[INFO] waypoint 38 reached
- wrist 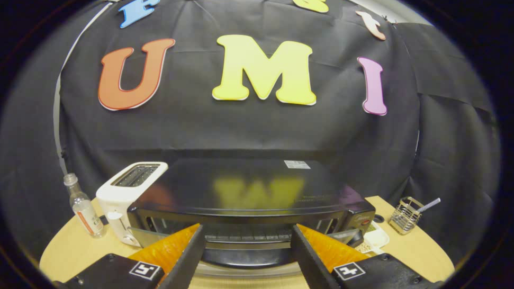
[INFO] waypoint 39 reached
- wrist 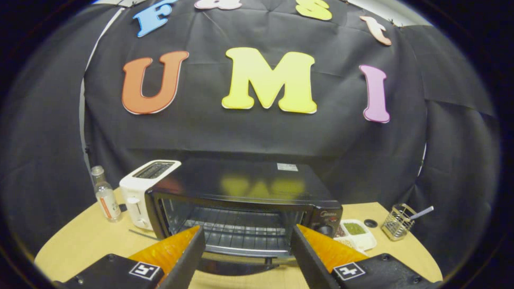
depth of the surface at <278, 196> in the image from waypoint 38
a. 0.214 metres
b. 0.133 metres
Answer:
a
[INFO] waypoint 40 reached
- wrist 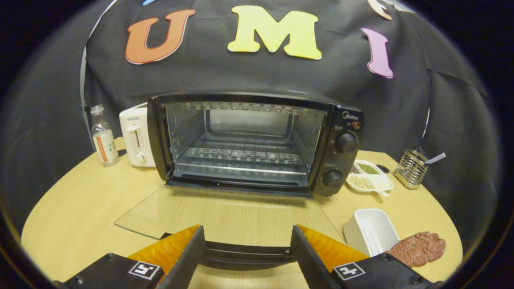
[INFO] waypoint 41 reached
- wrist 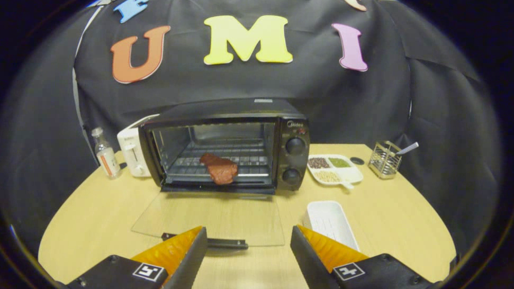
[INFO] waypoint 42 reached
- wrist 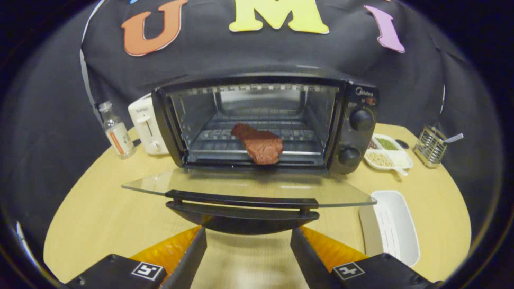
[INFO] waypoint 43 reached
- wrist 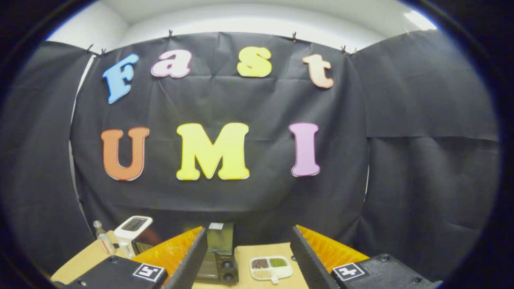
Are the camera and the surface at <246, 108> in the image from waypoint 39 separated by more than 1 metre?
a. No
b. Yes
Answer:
a
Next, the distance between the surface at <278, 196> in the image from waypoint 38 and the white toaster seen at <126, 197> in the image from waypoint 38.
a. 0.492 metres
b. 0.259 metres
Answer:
b
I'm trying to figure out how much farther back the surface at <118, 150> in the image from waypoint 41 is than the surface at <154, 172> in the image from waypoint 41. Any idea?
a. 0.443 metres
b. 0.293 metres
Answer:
b
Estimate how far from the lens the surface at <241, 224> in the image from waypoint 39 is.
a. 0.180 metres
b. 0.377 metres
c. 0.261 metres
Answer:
b
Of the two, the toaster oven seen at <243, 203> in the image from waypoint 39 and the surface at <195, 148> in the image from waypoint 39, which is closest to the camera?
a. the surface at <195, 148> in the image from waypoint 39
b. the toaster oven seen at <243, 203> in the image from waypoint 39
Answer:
b
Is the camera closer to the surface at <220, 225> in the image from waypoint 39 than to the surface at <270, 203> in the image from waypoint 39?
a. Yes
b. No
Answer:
b
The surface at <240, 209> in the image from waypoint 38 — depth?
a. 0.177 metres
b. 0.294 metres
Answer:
a
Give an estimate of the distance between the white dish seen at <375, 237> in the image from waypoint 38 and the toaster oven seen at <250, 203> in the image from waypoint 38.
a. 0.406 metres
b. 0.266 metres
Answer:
a
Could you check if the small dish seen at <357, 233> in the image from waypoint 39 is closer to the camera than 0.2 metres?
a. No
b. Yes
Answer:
a
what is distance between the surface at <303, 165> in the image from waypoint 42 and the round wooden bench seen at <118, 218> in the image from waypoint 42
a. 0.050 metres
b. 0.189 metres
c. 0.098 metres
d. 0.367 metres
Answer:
d
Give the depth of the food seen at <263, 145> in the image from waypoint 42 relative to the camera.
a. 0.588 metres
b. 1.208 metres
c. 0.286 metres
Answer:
c
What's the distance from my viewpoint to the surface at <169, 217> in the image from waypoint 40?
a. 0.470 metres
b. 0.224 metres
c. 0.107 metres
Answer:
b
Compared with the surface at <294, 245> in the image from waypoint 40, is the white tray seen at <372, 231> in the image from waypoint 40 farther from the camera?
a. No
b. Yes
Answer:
b
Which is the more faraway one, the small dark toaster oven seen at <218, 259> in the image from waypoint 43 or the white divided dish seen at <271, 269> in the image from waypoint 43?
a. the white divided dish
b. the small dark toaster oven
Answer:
a
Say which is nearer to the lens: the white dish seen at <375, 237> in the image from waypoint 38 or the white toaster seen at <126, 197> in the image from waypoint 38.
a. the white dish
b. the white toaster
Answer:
b
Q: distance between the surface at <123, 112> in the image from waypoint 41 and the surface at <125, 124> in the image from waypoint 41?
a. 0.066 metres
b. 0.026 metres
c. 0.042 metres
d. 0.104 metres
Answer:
a
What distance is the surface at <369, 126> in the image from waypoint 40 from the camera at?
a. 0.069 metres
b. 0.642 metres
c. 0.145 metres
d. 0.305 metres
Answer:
b
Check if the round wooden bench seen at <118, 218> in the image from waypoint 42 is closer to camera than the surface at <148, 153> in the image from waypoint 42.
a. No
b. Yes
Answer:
b
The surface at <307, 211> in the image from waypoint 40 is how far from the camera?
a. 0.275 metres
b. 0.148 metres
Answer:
a
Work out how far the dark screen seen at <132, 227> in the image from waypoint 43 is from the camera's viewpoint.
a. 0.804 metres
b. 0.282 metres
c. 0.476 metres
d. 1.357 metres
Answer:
c
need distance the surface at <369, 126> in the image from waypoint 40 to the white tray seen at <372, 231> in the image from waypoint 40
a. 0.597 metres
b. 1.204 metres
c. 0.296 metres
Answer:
a
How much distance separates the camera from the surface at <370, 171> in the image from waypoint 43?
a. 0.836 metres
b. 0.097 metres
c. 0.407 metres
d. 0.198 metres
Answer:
a
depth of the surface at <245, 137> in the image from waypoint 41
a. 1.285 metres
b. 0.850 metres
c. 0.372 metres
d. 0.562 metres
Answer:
d
